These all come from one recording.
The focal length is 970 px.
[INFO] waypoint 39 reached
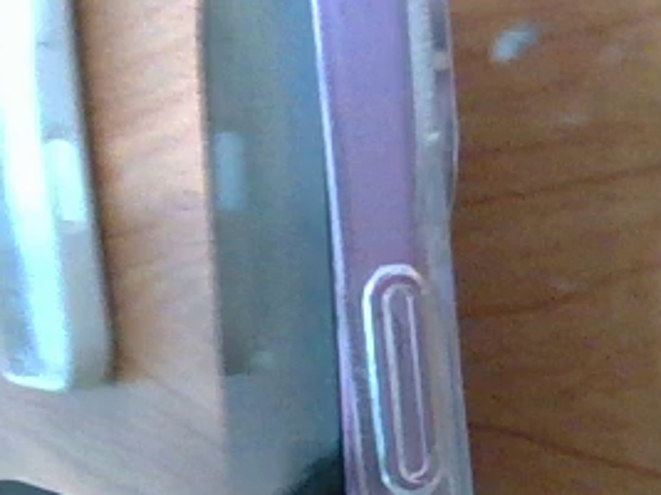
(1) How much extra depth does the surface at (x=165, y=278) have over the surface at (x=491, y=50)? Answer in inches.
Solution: 3.5 inches
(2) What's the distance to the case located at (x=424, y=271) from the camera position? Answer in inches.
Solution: 3.7 inches
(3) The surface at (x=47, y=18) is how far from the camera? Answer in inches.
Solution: 9.4 inches
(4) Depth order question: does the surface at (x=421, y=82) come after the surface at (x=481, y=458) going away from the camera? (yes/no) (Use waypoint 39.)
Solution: No
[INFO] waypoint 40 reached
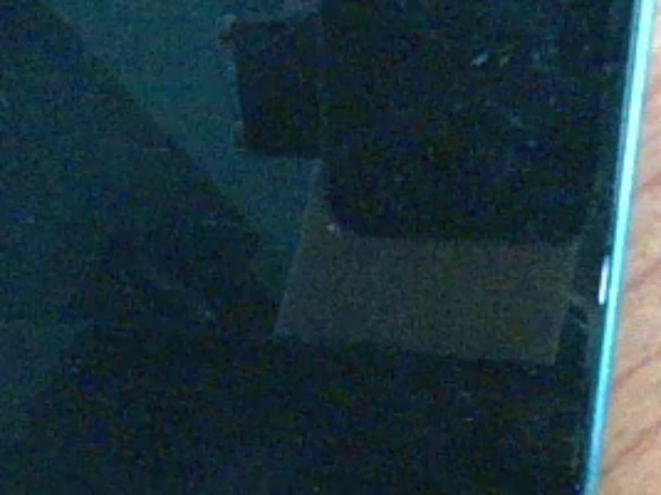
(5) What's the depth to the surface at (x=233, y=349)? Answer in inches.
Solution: 3.1 inches
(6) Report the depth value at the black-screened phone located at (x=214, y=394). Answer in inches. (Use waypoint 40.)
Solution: 3.1 inches
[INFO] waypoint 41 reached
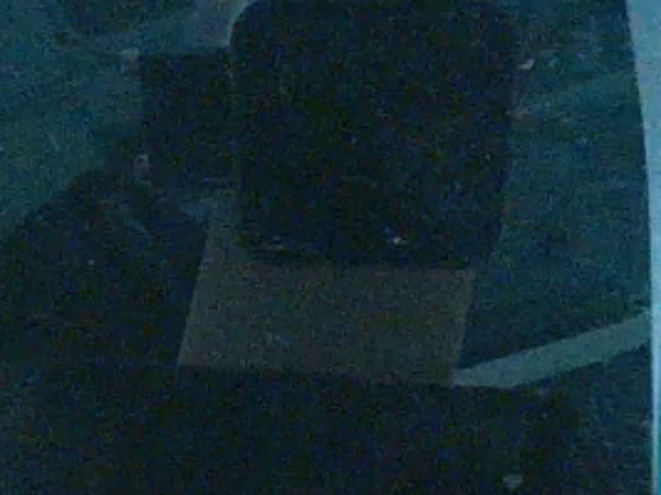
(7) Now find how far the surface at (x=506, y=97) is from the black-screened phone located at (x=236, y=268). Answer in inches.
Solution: 1.0 inches
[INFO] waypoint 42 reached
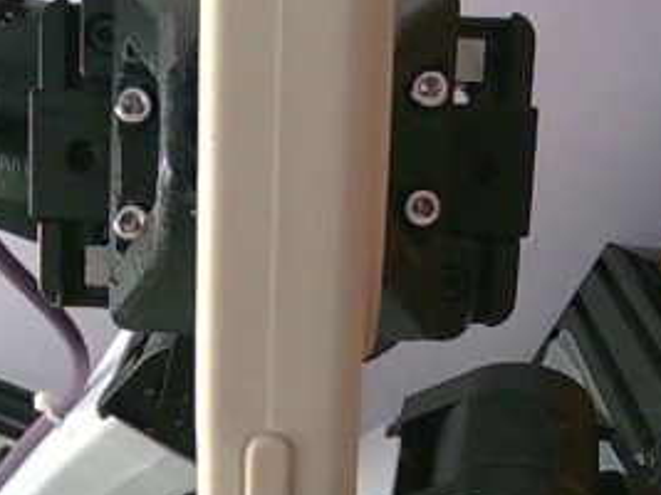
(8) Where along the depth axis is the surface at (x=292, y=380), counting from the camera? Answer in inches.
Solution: 2.8 inches
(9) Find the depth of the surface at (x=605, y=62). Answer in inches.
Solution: 25.0 inches
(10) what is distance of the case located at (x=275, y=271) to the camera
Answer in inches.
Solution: 2.8 inches
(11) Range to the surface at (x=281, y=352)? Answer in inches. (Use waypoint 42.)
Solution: 2.8 inches
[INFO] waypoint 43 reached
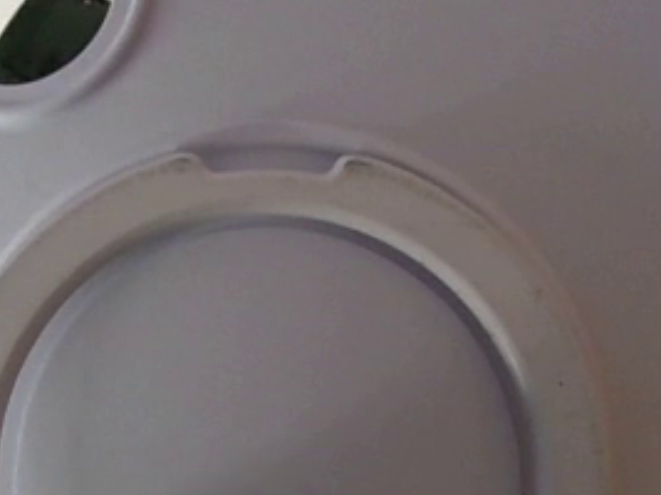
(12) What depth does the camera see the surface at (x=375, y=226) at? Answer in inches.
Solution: 3.2 inches
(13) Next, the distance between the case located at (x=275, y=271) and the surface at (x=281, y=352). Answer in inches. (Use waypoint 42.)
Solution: 0.2 inches
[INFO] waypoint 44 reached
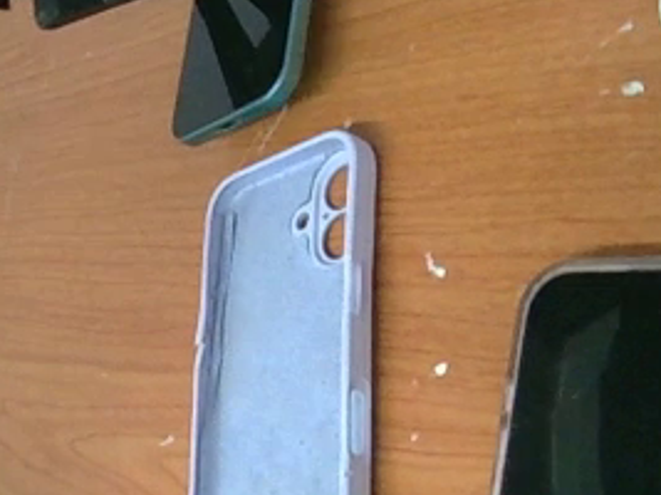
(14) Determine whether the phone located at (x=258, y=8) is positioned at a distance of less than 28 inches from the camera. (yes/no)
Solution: Yes
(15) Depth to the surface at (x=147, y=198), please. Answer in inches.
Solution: 16.2 inches
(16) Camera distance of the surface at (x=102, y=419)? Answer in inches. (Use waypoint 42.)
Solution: 14.0 inches
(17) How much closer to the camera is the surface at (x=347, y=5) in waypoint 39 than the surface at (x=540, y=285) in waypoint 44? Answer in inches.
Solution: 6.2 inches
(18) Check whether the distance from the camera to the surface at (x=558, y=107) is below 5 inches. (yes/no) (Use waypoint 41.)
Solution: Yes
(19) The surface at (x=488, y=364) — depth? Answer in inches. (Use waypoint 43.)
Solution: 3.3 inches
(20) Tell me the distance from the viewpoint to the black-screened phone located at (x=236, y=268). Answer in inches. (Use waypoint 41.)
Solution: 3.1 inches
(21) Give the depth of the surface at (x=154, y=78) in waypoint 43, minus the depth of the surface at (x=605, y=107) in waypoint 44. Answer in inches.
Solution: -7.3 inches
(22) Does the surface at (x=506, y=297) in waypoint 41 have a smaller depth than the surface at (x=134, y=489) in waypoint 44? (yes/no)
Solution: Yes
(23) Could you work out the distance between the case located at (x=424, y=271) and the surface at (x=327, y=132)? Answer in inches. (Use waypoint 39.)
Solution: 0.6 inches
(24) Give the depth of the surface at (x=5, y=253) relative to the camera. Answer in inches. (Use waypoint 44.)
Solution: 19.3 inches
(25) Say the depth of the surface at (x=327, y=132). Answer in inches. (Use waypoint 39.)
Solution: 3.7 inches
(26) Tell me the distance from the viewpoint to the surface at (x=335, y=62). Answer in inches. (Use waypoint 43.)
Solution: 3.4 inches
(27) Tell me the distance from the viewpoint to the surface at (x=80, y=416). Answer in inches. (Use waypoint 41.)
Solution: 3.1 inches
